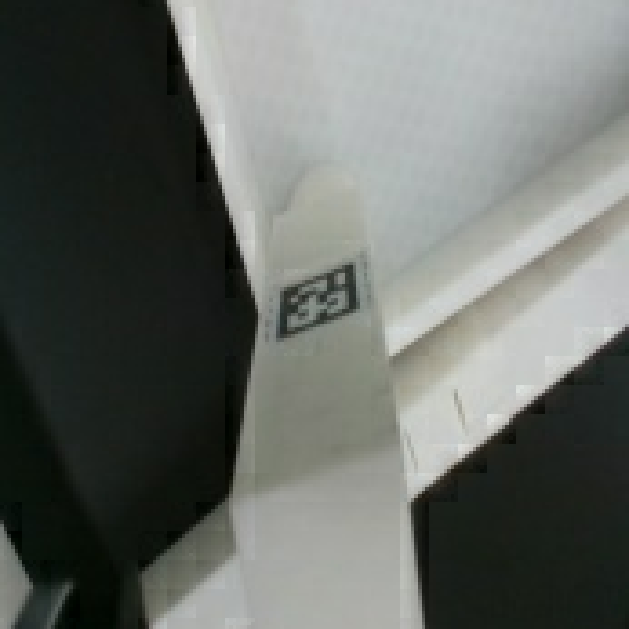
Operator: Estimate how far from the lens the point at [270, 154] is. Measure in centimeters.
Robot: Around 21.6 centimeters
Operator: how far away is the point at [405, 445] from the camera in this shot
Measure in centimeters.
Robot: Around 20.7 centimeters
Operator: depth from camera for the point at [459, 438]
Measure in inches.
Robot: Around 8.2 inches
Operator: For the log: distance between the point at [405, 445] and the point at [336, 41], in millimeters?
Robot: Around 86 millimeters
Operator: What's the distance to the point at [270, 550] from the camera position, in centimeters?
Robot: Around 10.2 centimeters
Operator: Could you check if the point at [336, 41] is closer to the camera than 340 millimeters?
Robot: Yes
